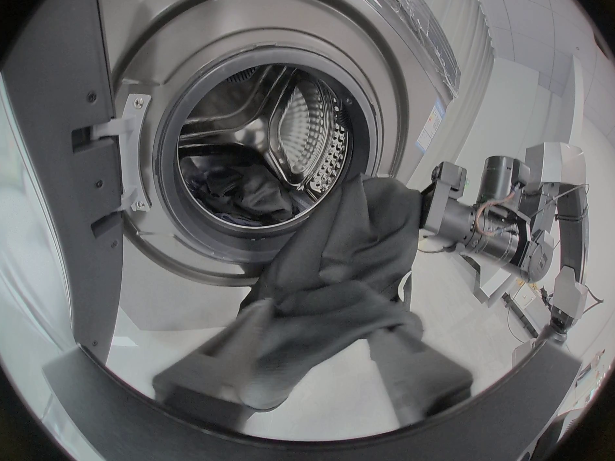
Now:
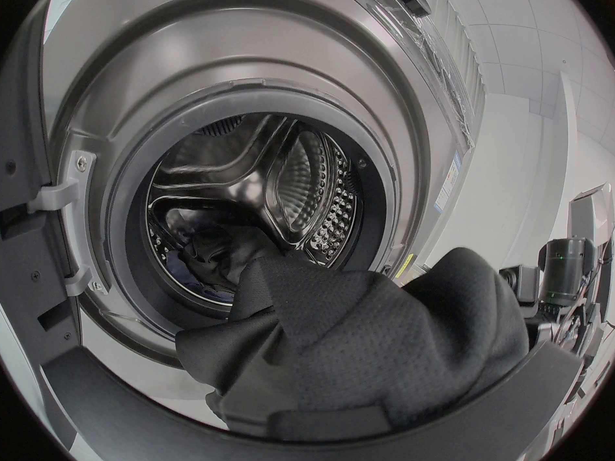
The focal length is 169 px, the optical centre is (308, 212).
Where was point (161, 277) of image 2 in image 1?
[189, 202]
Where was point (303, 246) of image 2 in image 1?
[303, 187]
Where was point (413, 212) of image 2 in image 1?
[396, 147]
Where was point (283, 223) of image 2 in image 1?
[285, 166]
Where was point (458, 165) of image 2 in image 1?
[440, 112]
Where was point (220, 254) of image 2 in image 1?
[233, 189]
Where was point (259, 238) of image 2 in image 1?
[266, 174]
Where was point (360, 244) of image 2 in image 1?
[351, 172]
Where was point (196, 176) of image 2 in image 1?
[204, 125]
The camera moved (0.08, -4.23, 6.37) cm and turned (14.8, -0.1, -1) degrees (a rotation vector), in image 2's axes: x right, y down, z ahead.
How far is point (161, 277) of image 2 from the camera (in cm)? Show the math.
In image 1: (189, 202)
Lens distortion: too large to triangulate
Estimated depth ~ 16.5 cm
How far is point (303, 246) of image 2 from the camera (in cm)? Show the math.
In image 1: (303, 187)
Lens distortion: small
With the camera's turn undone = (303, 187) rotated by (-14.8, 0.1, 1) degrees = (303, 231)
Disparity in y = 231 - 246 = -15 px
Pixels from centre = 231 - 212 = 19 px
Depth = (focal length * move down - pixels from centre * move ahead) / disparity = (169 * (-4.23) - 19 * 6.37) / (-15) = (-714.87 - 121.03) / (-15) = -835.9 / (-15) = 55.7 cm
